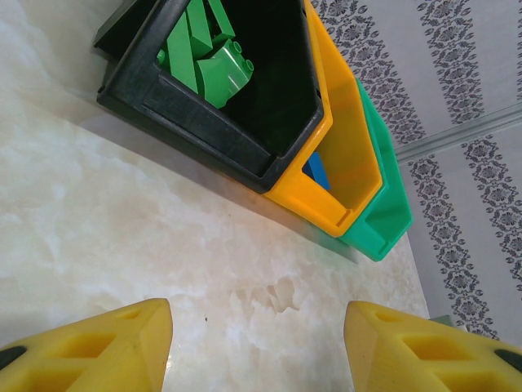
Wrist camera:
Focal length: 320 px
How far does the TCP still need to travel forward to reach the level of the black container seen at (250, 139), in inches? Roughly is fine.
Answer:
about 5 inches
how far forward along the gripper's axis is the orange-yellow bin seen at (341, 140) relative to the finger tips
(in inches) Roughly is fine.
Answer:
about 10 inches
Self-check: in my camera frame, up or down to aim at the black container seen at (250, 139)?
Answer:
up
